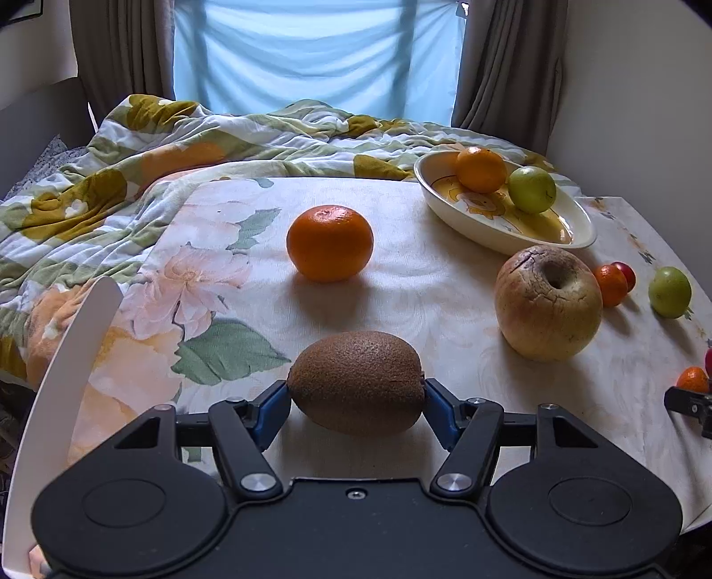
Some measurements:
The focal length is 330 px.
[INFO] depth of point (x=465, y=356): 191 mm.
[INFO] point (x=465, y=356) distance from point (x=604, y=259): 244 mm.
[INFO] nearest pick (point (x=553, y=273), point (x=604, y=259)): Point (x=553, y=273).
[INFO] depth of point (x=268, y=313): 204 mm.
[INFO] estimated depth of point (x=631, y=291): 254 mm.
